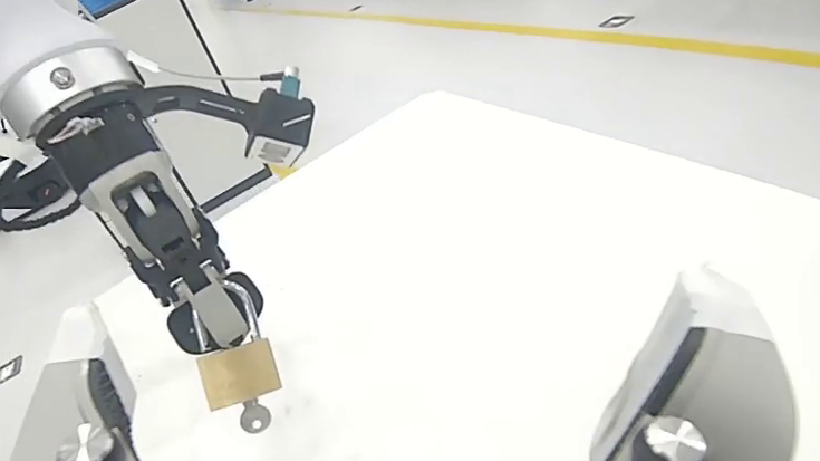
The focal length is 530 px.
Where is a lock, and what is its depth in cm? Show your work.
Position in the image: (240, 373)
Opposite edges: (198, 368), (272, 348)
Size in pixels = sqrt((272 - 198)^2 + (368 - 348)^2) = 77 px
True size: about 4.8 cm
Depth = focal length * true size / size in pixels = 530 * 4.8 / 77 = 33.0 cm
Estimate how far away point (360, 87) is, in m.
3.065
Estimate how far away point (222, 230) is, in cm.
68.6
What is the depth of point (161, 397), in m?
0.476
